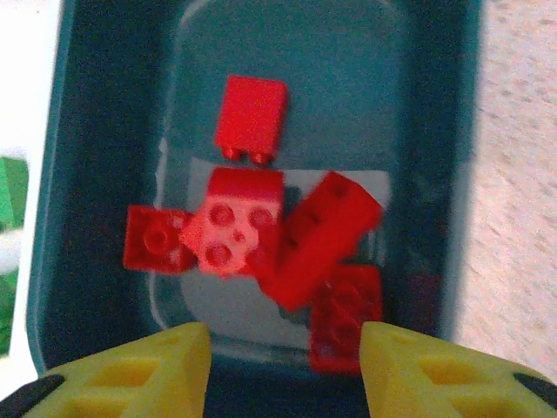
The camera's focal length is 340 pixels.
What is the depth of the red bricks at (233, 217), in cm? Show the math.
Real size: about 5.0 cm
Edge pixels: (206, 271), (259, 169)
Size in pixels = sqrt((259 - 206)^2 + (271 - 169)^2) = 115 px
Depth = focal length * real size / size in pixels = 340 * 5.0 / 115 = 14.8 cm
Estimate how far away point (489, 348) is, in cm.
16.8
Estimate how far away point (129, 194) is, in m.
0.184
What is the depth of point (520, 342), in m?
0.166
